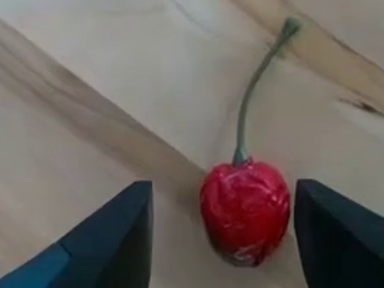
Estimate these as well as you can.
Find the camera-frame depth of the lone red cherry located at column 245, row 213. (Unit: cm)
The depth is 10.7 centimeters.
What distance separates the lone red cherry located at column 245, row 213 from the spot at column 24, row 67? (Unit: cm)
About 6.6 centimeters.
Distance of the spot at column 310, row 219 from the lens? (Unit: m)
Somewhere near 0.097 meters.
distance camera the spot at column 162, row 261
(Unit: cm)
Around 13.0 centimeters.
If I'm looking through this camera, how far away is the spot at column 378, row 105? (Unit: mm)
107 millimeters from the camera.
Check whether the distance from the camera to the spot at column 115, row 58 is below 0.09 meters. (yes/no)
no
